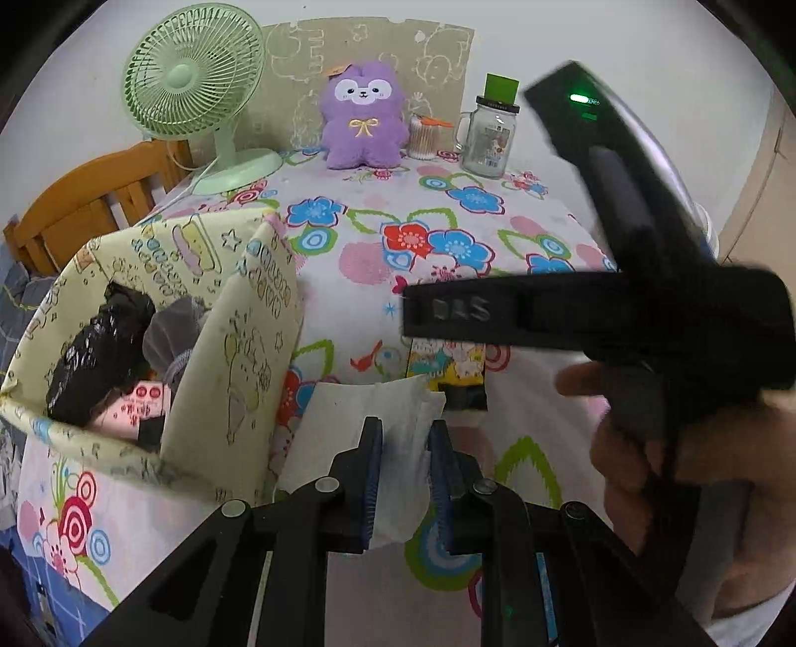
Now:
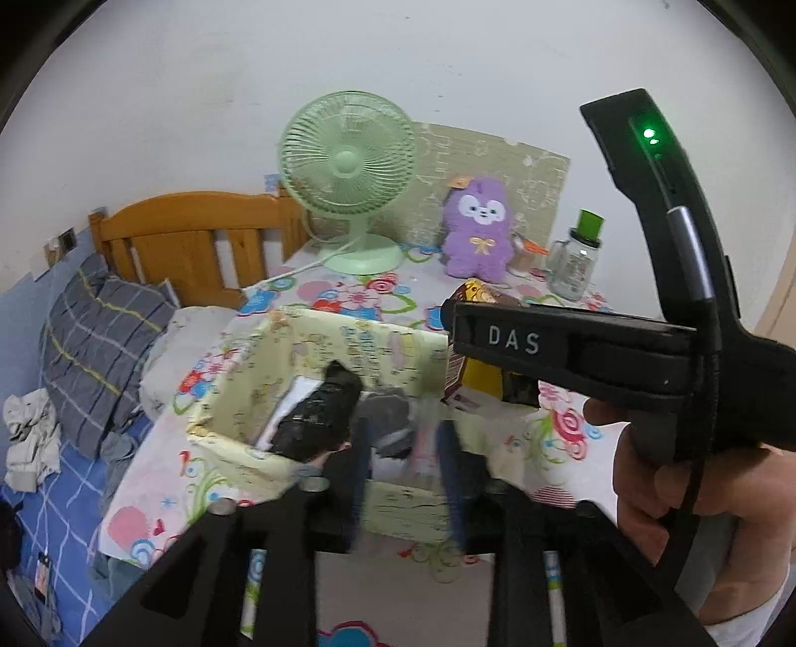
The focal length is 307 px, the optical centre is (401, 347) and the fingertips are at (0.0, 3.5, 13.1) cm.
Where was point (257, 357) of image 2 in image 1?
[60, 306]
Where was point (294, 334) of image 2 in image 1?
[103, 269]
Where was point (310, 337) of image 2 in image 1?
[114, 266]
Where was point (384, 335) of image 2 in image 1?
[168, 234]
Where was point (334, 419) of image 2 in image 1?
[99, 355]
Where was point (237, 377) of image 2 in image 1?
[39, 334]
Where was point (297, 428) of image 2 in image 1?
[68, 374]
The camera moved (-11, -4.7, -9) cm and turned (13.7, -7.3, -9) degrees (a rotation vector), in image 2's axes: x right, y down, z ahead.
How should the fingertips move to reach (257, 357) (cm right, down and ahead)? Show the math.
In image 1: (60, 306)
Lens distortion: too large to triangulate
Depth: about 24.8 cm
Right of the camera: about -12.6 cm
Down from the camera: about 0.9 cm
Offset = (right, down, depth) - fingertips = (-12.6, 0.9, 24.8) - (0.0, 3.5, 13.1) = (-12.6, -2.6, 11.7) cm
Between the fingers? no
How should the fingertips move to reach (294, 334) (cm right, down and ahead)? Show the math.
In image 1: (103, 269)
Lens distortion: too large to triangulate
Depth: about 29.3 cm
Right of the camera: about -10.7 cm
Down from the camera: about -1.3 cm
Offset = (right, down, depth) - fingertips = (-10.7, -1.3, 29.3) - (0.0, 3.5, 13.1) = (-10.7, -4.8, 16.2) cm
Between the fingers? no
